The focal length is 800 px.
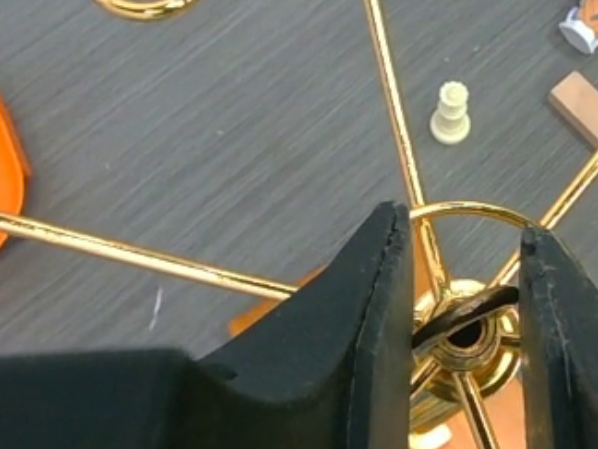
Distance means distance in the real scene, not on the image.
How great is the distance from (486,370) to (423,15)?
0.417m

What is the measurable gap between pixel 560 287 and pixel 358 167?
412 mm

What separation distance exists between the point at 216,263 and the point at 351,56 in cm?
15.8

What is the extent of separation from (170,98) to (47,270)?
0.125m

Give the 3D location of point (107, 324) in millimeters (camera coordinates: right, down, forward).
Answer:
(-105, 55, 501)

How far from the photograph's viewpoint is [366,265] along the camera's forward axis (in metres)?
0.112

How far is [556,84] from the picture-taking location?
507 mm

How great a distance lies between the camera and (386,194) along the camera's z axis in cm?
50.1

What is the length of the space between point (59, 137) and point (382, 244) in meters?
0.449

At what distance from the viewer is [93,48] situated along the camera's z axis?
21.77 inches

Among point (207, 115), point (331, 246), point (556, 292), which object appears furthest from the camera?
point (207, 115)

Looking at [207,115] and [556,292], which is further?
[207,115]

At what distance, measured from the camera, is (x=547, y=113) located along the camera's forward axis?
50.2 centimetres

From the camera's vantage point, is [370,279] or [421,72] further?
[421,72]

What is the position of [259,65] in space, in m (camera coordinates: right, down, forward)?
(-0.025, -0.104, 0.536)

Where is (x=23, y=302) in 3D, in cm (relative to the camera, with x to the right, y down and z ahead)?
(-15.2, 4.2, 51.1)

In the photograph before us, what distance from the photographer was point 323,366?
0.249 ft

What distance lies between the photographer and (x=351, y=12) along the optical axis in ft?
1.767

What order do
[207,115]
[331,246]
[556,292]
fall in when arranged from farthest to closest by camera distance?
1. [207,115]
2. [331,246]
3. [556,292]

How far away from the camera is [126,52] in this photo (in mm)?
549

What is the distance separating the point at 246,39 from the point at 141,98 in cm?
7.6

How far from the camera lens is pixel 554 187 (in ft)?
1.600
